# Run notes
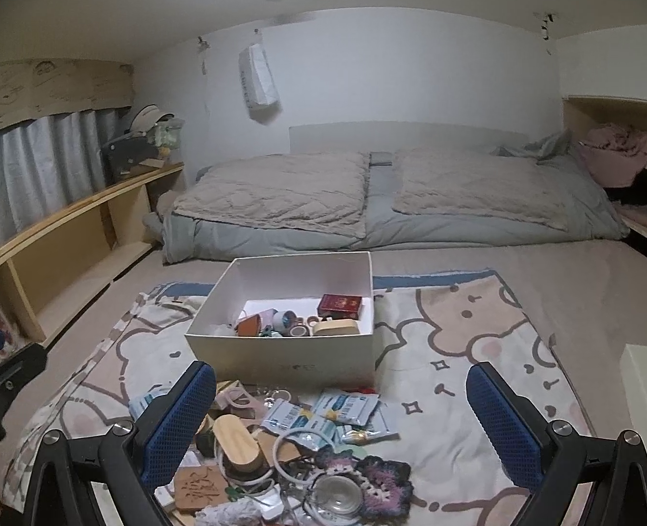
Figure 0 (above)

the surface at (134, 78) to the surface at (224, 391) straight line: 64.9 inches
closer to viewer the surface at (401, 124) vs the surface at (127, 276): the surface at (127, 276)
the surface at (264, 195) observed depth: 40.1 inches
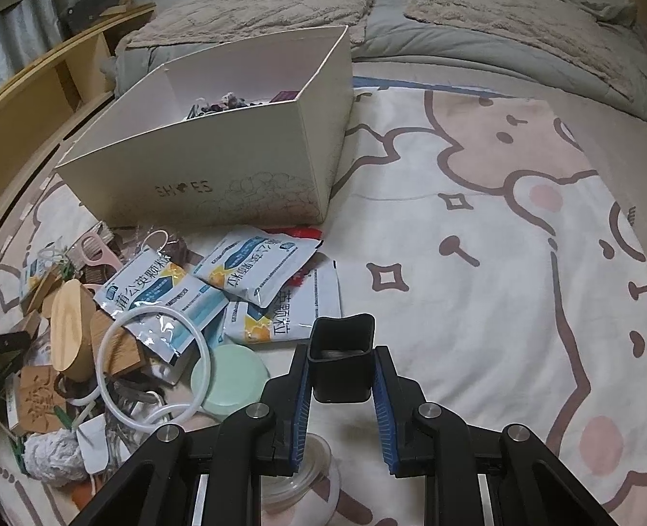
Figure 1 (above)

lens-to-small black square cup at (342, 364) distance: 3.9 inches
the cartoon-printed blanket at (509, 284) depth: 7.5 inches
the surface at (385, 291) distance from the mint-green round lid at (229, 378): 4.7 inches
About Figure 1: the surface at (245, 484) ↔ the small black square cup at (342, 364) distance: 2.2 inches
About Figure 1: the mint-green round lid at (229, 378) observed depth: 6.4 inches
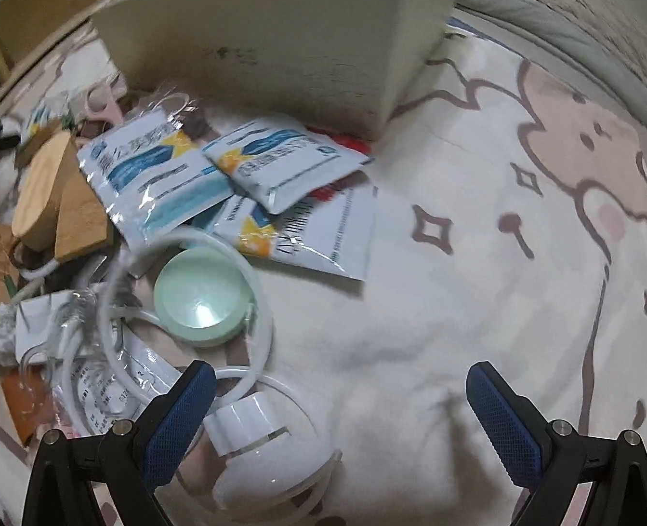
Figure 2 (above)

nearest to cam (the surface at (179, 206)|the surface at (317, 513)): the surface at (317, 513)
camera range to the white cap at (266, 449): 4.5 inches
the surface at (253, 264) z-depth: 5.9 inches
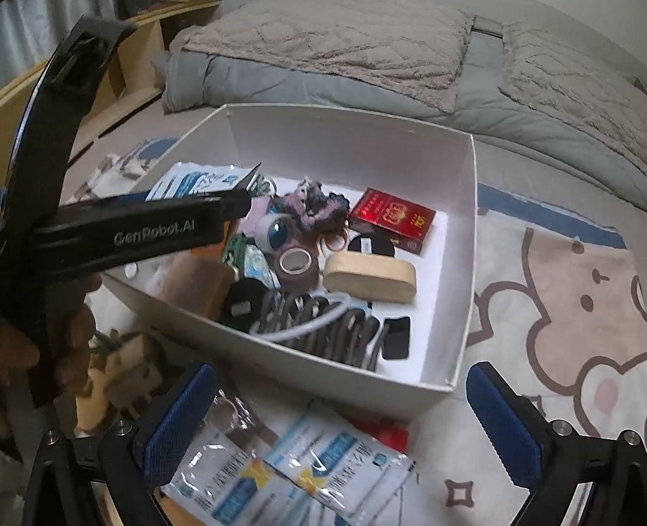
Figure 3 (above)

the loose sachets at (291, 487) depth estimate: 6.5 inches
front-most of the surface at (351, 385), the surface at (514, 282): the surface at (351, 385)
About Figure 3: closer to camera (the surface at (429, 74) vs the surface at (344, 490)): the surface at (344, 490)
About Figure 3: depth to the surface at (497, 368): 9.0 inches
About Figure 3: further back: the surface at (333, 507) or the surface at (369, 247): the surface at (369, 247)
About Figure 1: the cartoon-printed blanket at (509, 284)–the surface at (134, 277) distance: 11.0 inches
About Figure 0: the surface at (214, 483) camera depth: 11.1 inches
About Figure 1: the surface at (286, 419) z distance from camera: 2.9 inches
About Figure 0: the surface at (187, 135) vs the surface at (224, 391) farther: the surface at (187, 135)
